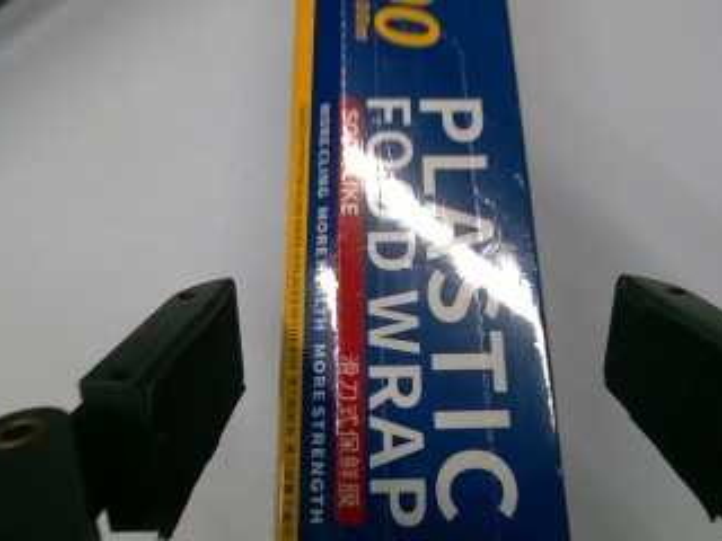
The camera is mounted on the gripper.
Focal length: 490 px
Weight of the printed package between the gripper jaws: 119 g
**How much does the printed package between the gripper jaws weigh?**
The package weighs 119 g.

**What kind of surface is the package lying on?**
It is lying on a plain, whitish-grey surface.

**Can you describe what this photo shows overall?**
A long blue box labelled "Plastic Food Wrap" lies between the two dark jaws of a gripper. The box has a red strip and a yellow edge, and bright light reflects off its glossy face. The background is a plain, pale surface.

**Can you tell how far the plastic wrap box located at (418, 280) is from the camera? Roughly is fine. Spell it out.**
ninety-six millimetres

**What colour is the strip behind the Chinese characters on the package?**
Red

